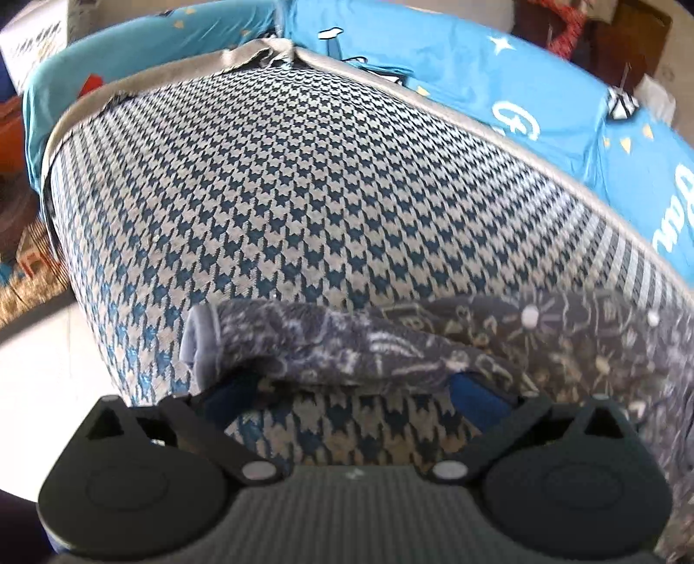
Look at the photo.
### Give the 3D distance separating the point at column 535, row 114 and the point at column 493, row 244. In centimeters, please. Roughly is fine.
27 centimeters

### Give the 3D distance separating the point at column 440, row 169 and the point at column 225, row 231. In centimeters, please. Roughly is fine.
23 centimeters

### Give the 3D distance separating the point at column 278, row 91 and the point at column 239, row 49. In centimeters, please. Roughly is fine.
23 centimeters

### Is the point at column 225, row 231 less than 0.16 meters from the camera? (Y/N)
N

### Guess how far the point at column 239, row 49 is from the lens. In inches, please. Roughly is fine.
19 inches

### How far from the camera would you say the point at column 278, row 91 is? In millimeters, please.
415 millimeters

